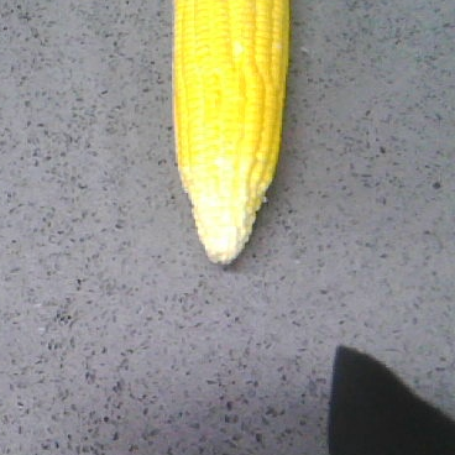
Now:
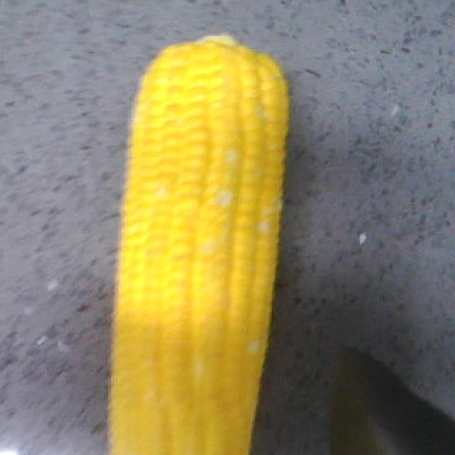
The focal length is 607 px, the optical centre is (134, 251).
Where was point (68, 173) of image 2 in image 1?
[132, 12]
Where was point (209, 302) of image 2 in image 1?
[242, 8]
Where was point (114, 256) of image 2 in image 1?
[168, 57]
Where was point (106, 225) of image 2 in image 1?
[161, 40]
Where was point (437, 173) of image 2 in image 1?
[404, 3]
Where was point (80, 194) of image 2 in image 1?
[141, 23]
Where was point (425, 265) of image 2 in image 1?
[405, 55]
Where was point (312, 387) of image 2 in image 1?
[328, 130]
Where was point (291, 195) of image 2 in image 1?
[297, 19]
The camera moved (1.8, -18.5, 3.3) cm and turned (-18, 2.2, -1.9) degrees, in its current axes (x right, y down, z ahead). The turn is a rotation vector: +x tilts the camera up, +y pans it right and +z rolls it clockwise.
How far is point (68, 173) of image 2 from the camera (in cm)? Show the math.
In image 1: (132, 12)
Lens distortion: small
Corrected for the turn = (132, 12) rotated by (18, -2.2, 1.9) degrees = (119, -250)
Disparity in y = -250 - 173 = -423 px
Pixels from centre = -250 - 251 = -501 px
Depth = (focal length * move down - pixels from centre * move ahead) / disparity = (607 * (-18.5) - (-501) * 3.3) / (-423) = (-11229.5 - (-1653.3)) / (-423) = -9576.2 / (-423) = 22.6 cm
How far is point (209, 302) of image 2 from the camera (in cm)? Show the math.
In image 1: (242, 8)
Lens distortion: small
Corrected for the turn = (242, 8) rotated by (18, -2.2, 1.9) degrees = (251, -247)
Disparity in y = -247 - 302 = -549 px
Pixels from centre = -247 - 251 = -498 px
Depth = (focal length * move down - pixels from centre * move ahead) / disparity = (607 * (-18.5) - (-498) * 3.3) / (-549) = (-11229.5 - (-1643.4)) / (-549) = -9586.1 / (-549) = 17.5 cm
